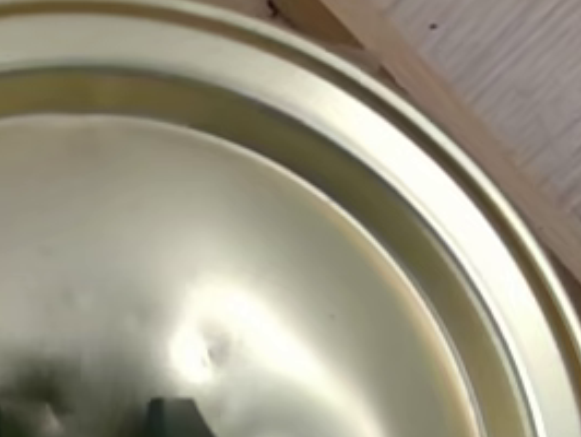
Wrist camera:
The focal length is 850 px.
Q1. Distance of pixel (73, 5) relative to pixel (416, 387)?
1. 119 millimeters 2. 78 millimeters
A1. 2.

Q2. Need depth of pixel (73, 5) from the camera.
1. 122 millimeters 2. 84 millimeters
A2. 1.

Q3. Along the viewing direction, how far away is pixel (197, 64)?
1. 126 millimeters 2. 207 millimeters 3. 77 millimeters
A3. 1.

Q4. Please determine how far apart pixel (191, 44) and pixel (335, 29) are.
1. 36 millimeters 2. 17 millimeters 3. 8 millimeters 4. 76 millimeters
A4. 4.

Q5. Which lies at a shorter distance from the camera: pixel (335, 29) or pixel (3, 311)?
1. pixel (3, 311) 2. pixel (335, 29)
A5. 1.

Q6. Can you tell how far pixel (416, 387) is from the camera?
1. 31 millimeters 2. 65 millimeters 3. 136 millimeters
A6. 3.

